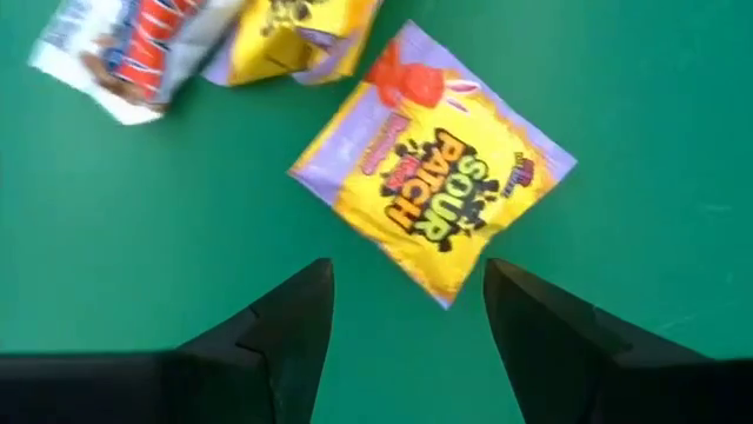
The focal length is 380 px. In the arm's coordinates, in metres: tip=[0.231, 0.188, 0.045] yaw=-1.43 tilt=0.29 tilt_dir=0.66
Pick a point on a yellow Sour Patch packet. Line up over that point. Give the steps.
Yellow Sour Patch packet: pixel (432, 180)
Spot straight below the gripper: (417, 254)
Offset right in the image ≈ 0.005 m
Offset up in the image ≈ 0.027 m
Image right, in the arm's axes = (cos(yaw), sin(yaw)) = (cos(-1.43), sin(-1.43)) = (0.140, -0.990)
Image up, in the arm's axes = (-sin(yaw), cos(yaw)) = (0.990, 0.140)
Move = offset right · image right + offset up · image up = 0.005 · (0.140, -0.990) + 0.027 · (0.990, 0.140) = (0.027, -0.001) m
Target = tip + move = (0.231, 0.188) + (0.027, -0.001) = (0.258, 0.187) m
Length of the move = √(0.027² + (-0.001)²) = 0.027 m
Lined up already (within 0.02 m)? 0.027 ≥ 0.02, so no
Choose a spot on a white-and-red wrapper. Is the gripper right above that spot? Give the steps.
White-and-red wrapper: pixel (135, 53)
Spot straight below the gripper: (417, 254)
Offset right in the image ≈ -0.100 m
Offset up in the image ≈ 0.071 m
Image right, in the arm's axes = (cos(yaw), sin(yaw)) = (cos(-1.43), sin(-1.43)) = (0.140, -0.990)
Image up, in the arm's axes = (-sin(yaw), cos(yaw)) = (0.990, 0.140)
Move = offset right · image right + offset up · image up = -0.100 · (0.140, -0.990) + 0.071 · (0.990, 0.140) = (0.056, 0.109) m
Target = tip + move = (0.231, 0.188) + (0.056, 0.109) = (0.287, 0.297) m
Length of the move = √(0.056² + 0.109²) = 0.123 m
Lined up (within 0.02 m)? 0.123 ≥ 0.02, so no
